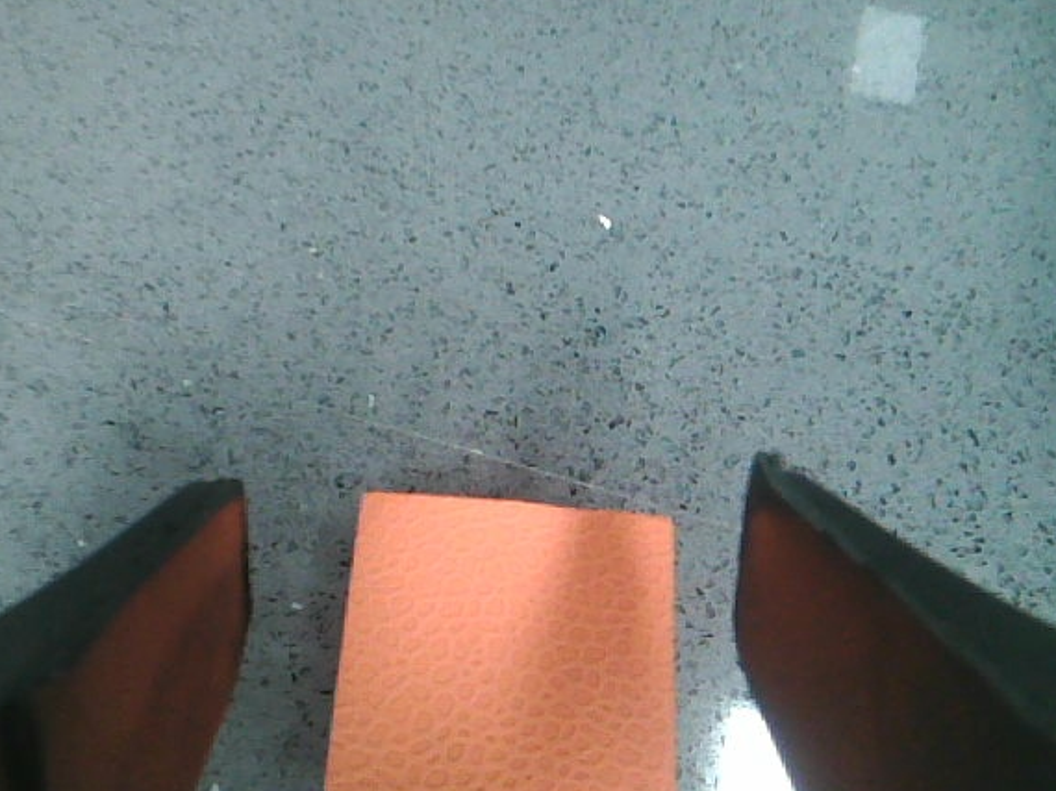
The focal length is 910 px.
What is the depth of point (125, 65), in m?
0.29
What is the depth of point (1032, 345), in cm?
25.2
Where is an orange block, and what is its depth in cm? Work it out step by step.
Position in the image: (508, 671)
Edge pixels: (343, 651), (673, 651)
Apparent span = 673 − 343 = 330 px
Physical span ≈ 5.9 cm
Depth = focal length × physical span / apparent span = 910 × 5.9 / 330 = 16.3 cm
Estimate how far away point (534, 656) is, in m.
0.16
